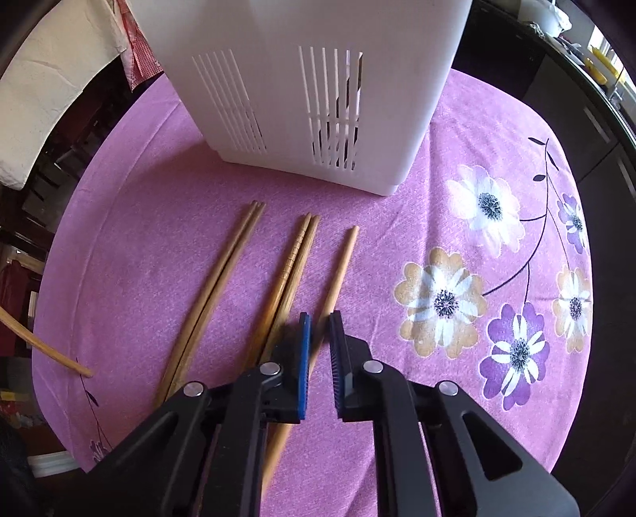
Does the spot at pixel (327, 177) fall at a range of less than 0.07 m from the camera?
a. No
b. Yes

a. No

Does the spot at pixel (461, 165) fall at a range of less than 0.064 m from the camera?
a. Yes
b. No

b. No

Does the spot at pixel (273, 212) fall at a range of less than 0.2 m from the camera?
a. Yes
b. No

a. Yes

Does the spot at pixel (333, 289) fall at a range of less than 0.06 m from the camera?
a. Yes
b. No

b. No

